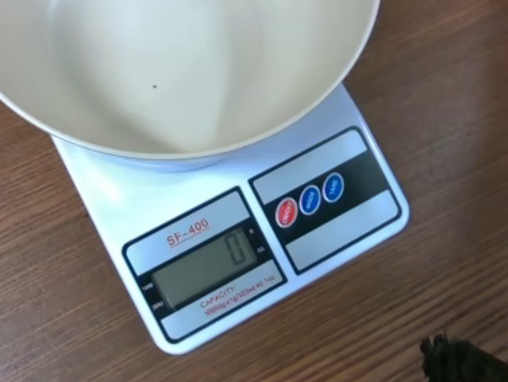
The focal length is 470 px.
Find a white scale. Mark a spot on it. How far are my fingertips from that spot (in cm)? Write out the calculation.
Where the fingertips would meet: pixel (215, 359), depth ≈ 9.5 cm
White scale: pixel (226, 232), depth ≈ 24.2 cm
Ahead = object depth - fingertip depth = 24.2 - 9.5 = 14.7 cm
Right of the fingertips ≈ 0.4 cm
Down from the fingertips ≈ -1.3 cm
Straight-line distance = √(ahead² + right² + down²) = √(14.7² + 0.4² + (-1.3)²) = 14.8 cm
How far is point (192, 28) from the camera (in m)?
0.240
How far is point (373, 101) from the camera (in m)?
0.283
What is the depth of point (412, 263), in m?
0.266
